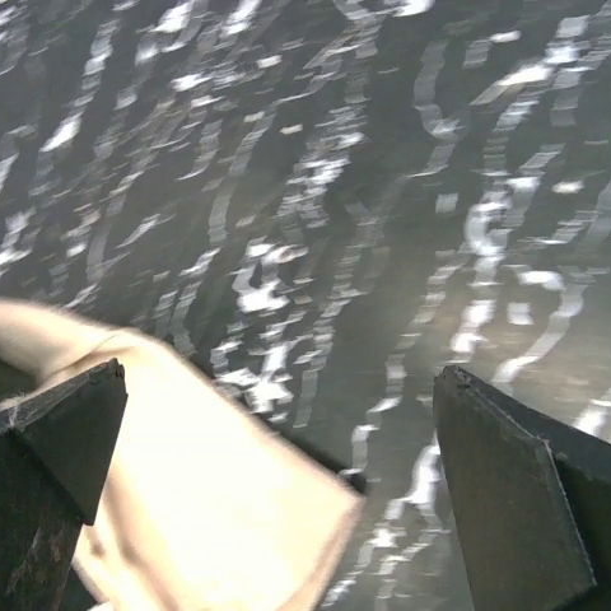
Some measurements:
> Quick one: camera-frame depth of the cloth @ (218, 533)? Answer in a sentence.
The cloth @ (218, 533) lies at roughly 11.6 inches from the camera.
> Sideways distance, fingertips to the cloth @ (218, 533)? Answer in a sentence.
With respect to the gripper tips, the lateral displacement of the cloth @ (218, 533) is 1.5 inches to the left.
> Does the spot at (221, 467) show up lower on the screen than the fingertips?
Yes.
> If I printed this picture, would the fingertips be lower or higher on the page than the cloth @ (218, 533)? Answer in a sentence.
In the picture, the fingertips appear higher than the cloth @ (218, 533).
